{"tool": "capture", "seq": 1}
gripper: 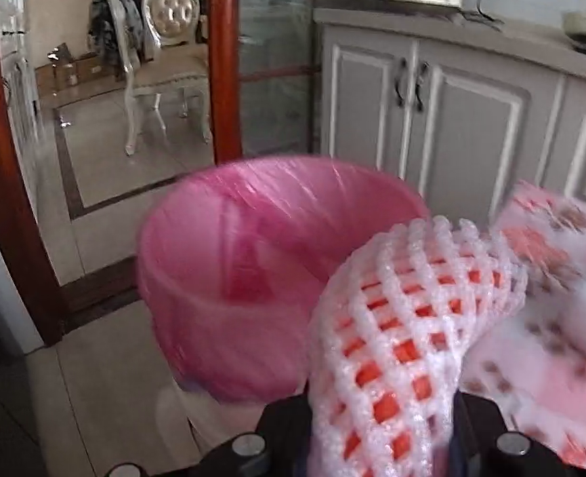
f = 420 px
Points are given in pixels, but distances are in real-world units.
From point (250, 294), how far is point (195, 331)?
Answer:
20.0 centimetres.
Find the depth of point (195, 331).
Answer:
26.6 centimetres.
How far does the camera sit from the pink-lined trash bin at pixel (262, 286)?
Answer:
47.7 centimetres.
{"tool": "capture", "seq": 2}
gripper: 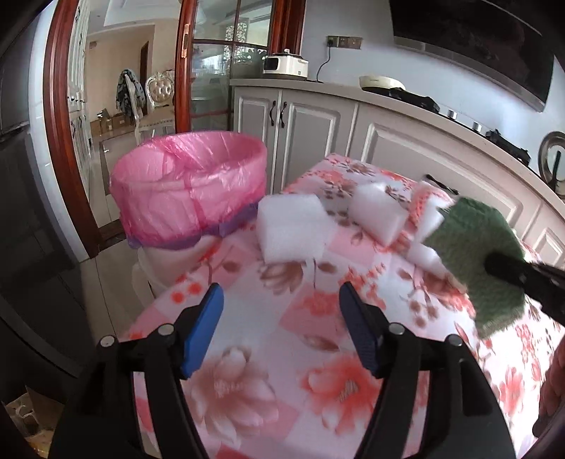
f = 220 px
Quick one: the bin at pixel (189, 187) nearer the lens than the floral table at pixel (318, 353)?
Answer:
No.
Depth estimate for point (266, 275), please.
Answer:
21.8 centimetres.
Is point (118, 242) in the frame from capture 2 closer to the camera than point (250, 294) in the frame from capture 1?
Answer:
No.
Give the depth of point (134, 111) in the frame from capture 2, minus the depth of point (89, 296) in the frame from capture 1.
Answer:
33.8 centimetres.
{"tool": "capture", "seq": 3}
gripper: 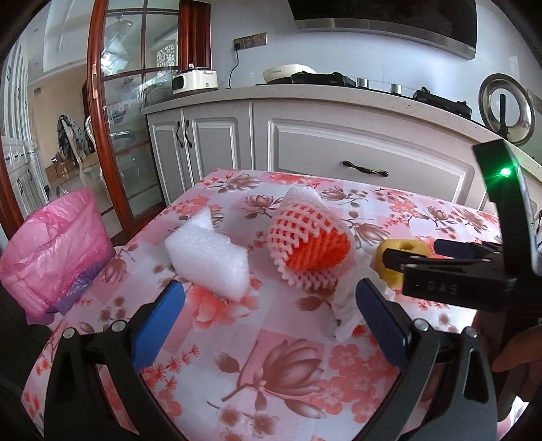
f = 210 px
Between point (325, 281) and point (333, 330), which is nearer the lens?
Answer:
Point (333, 330).
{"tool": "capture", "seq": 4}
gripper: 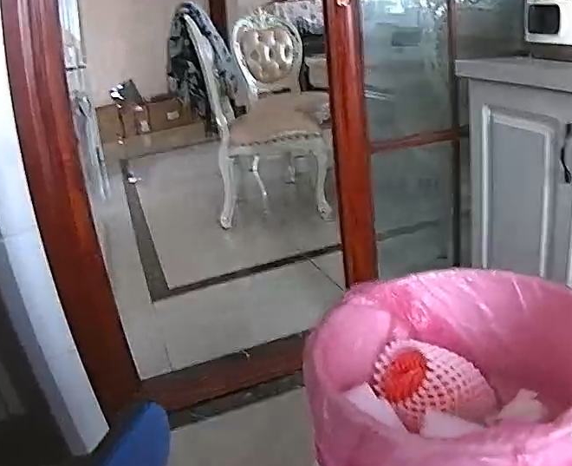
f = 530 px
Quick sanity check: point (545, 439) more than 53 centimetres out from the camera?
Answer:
No.
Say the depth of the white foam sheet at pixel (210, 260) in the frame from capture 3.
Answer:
17.0 centimetres.
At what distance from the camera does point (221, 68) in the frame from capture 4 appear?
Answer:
253.7 centimetres.
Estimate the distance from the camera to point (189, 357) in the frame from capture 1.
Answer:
29.4 centimetres.
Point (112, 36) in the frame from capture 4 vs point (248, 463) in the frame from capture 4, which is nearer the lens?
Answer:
Point (248, 463) in the frame from capture 4.
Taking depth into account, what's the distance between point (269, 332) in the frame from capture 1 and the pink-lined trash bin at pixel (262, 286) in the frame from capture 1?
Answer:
22.6 centimetres.
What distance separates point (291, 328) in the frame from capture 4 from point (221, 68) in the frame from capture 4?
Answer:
141.4 centimetres.
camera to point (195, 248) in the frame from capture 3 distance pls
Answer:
17.7 centimetres.
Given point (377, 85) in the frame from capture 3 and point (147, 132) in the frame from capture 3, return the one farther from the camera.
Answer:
Point (147, 132) in the frame from capture 3.
